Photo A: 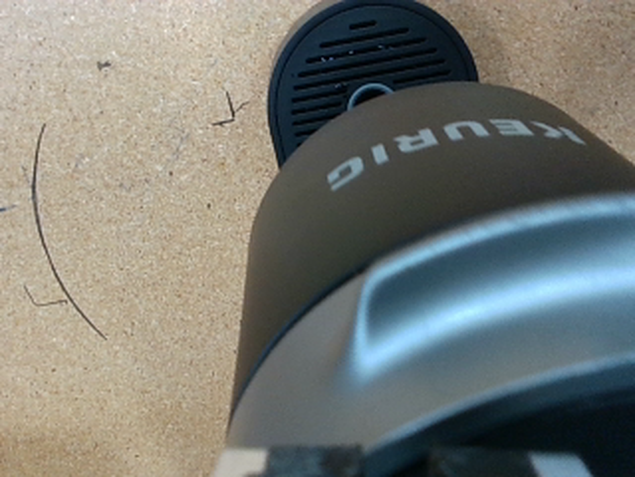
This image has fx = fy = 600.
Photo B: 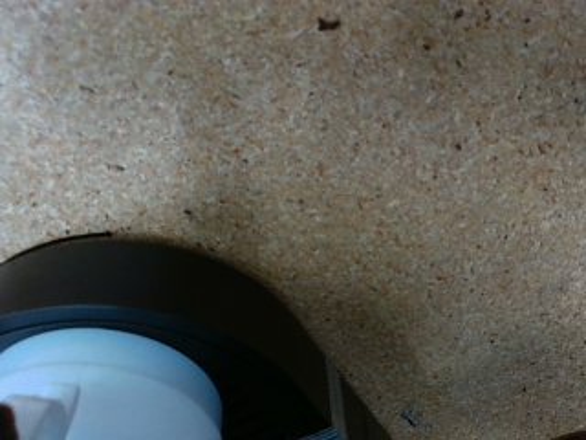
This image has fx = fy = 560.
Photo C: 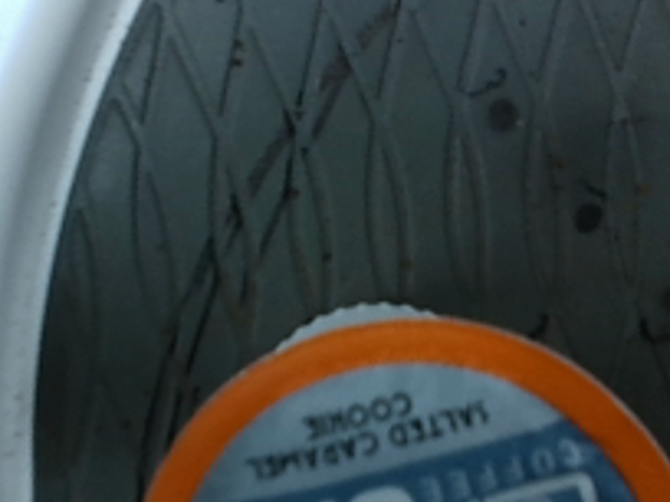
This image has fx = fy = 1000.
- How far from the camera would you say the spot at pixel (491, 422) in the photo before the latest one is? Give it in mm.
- 215 mm
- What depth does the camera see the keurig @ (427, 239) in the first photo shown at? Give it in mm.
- 104 mm
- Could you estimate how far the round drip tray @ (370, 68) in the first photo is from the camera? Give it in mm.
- 329 mm
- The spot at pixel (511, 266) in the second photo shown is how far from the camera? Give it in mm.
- 173 mm
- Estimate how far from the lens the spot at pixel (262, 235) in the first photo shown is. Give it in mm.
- 157 mm
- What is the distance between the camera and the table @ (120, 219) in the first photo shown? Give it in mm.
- 396 mm
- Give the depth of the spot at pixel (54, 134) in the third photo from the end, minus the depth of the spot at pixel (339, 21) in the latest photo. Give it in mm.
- 241 mm
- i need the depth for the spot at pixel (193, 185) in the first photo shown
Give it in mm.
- 387 mm
